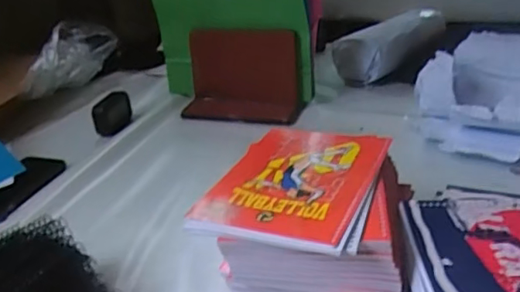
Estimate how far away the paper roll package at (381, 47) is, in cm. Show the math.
Edge pixels: (335, 67), (445, 24)
True size ≈ 23.4 cm
Apparent size = √((445 − 335)² + (67 − 24)²) = 118 px
Focal length ≈ 560 px
Depth = focal length × true size / apparent size = 560 × 23.4 / 118 = 111.1 cm
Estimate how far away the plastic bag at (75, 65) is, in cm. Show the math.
Edge pixels: (80, 21), (32, 99)
True size ≈ 18.2 cm
Apparent size = √((80 − 32)² + (99 − 21)²) = 92 px
Depth = focal length × true size / apparent size = 560 × 18.2 / 92 = 110.8 cm
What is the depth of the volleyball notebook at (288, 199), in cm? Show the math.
Edge pixels: (185, 225), (390, 139)
True size ≈ 22.0 cm
Apparent size = √((390 − 185)² + (225 − 139)²) = 222 px
Depth = focal length × true size / apparent size = 560 × 22.0 / 222 = 55.5 cm
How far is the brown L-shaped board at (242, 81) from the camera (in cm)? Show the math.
Edge pixels: (182, 111), (300, 110)
True size ≈ 19.5 cm
Apparent size = √((300 − 182)² + (111 − 110)²) = 118 px
Depth = focal length × true size / apparent size = 560 × 19.5 / 118 = 92.5 cm
